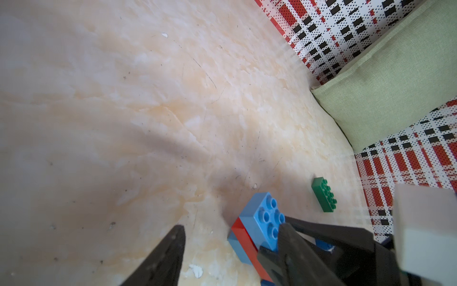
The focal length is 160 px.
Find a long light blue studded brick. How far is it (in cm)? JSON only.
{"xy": [260, 217], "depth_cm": 13.9}
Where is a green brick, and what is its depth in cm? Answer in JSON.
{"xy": [322, 193], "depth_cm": 33.5}
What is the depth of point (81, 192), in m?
0.114
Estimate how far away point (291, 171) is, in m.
0.311
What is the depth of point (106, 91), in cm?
14.2
